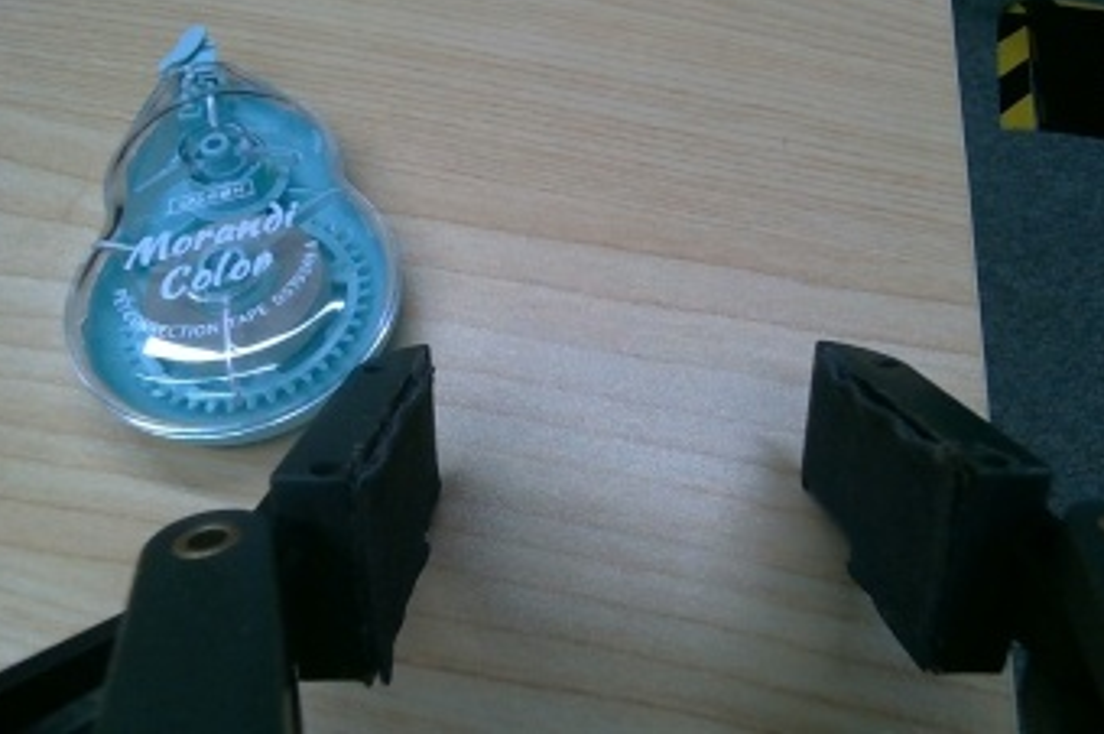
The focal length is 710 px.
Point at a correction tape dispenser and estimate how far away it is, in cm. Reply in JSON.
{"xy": [232, 287], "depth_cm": 10.8}
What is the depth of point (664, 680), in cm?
9.5
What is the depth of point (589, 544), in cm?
10.4
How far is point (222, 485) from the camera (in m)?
0.109
